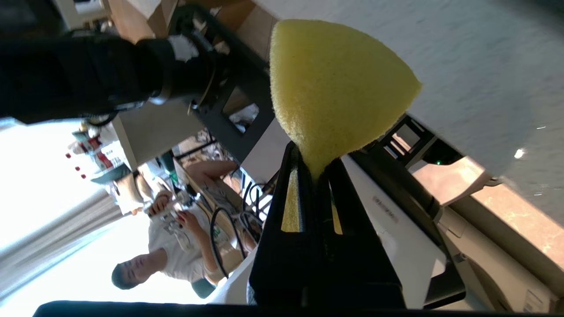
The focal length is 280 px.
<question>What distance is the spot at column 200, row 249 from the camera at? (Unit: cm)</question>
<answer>189</answer>
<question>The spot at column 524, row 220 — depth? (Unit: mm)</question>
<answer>1081</answer>
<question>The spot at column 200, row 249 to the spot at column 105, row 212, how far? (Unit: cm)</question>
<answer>331</answer>
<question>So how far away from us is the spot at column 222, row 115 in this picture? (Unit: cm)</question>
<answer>44</answer>
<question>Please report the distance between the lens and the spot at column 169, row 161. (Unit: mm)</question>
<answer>2071</answer>
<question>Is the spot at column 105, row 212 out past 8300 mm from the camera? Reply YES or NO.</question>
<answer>NO.</answer>
